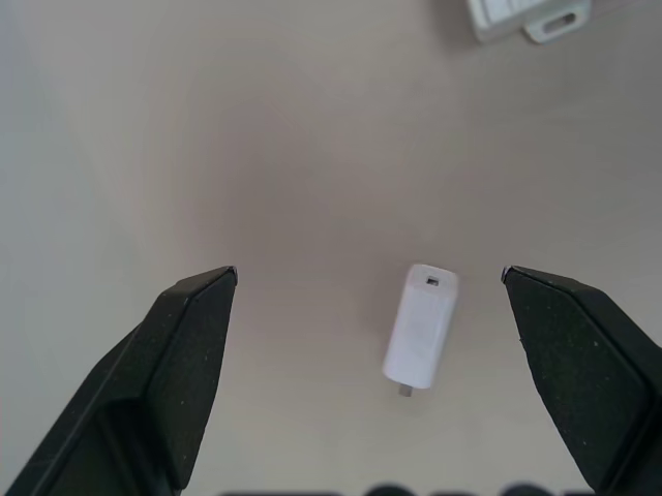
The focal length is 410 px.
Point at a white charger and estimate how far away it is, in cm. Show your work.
Location: (419, 326)
Endpoints: (405, 385), (436, 267)
Apparent size = √((436 − 405)² + (385 − 267)²) = 122 px
True size ≈ 5.2 cm
Depth = focal length × true size ÷ apparent size = 410 × 5.2 ÷ 122 = 17.5 cm
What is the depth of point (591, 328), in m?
0.069
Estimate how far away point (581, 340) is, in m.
0.072
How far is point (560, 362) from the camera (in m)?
0.078
